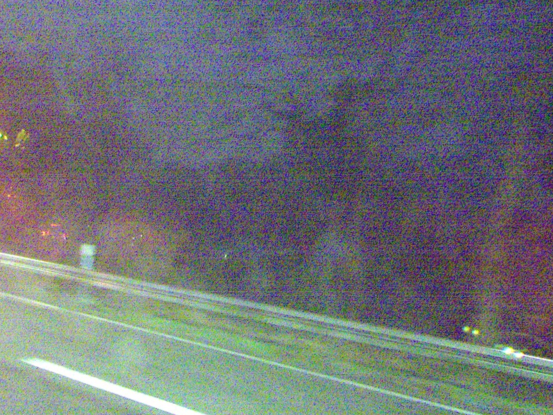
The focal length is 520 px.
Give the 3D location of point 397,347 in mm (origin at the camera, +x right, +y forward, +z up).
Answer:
(1773, 7848, -1999)

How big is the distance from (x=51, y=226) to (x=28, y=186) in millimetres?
4627

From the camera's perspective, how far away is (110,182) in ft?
53.7

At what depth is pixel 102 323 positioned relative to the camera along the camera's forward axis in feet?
29.6

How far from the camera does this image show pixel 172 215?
77.7 ft

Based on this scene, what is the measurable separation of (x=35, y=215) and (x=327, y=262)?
1125 cm

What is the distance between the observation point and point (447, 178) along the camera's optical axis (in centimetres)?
1854

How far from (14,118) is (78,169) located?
21.9 feet

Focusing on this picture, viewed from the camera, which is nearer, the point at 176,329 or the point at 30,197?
the point at 176,329

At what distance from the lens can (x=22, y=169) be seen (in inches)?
764

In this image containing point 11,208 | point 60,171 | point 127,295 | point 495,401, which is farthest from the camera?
point 11,208

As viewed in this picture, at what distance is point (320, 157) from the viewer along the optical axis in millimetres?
17198

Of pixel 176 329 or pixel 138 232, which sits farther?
pixel 138 232

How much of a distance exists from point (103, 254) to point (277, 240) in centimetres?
639

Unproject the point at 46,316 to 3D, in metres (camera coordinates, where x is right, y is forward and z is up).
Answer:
(-4.09, 8.66, -1.85)

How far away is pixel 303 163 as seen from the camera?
17.6 m

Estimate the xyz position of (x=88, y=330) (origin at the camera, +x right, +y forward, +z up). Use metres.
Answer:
(-3.07, 8.00, -1.92)

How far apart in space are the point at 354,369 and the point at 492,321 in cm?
594

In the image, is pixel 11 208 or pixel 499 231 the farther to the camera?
pixel 11 208

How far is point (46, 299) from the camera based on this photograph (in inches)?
402

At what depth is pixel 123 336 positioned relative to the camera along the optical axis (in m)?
8.25

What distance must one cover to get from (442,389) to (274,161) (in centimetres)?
1086

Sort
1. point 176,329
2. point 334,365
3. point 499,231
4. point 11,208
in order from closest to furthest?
point 334,365
point 176,329
point 499,231
point 11,208
